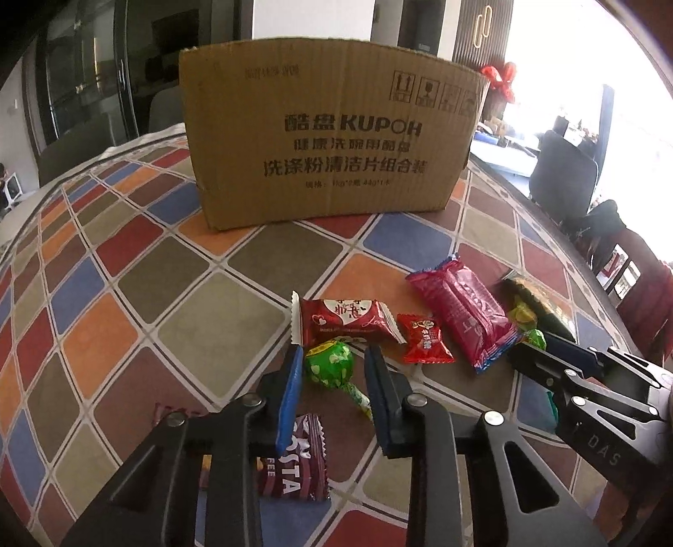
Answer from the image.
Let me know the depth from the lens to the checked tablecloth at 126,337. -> 13.3 cm
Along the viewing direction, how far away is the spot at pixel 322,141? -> 16.0 cm
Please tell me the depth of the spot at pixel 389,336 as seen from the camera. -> 13.7 cm
